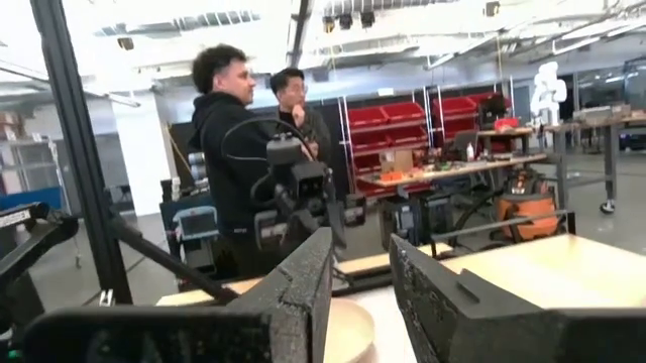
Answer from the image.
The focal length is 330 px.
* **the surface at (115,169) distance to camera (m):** 4.6
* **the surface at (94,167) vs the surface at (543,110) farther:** surface at (543,110)
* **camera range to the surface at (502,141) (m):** 3.7
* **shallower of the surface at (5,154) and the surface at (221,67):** surface at (221,67)
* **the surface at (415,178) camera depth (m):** 2.9
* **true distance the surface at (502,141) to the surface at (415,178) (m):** 1.5
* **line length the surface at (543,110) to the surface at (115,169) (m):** 5.3
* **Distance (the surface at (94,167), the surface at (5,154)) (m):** 4.4
